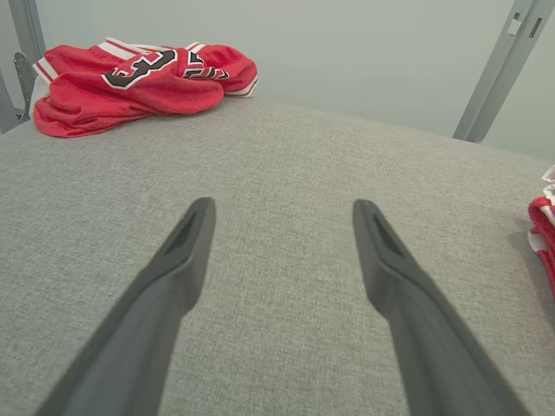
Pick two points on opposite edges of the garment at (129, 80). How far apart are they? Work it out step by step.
Actual size ≈ 26.3 cm
Endpoints: (32, 97), (251, 61)
Apparent size = sqrt((251 - 32)^2 + (97 - 61)^2) = 222 px
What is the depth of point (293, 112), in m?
0.438
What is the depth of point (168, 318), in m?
0.073
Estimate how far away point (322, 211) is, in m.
0.271
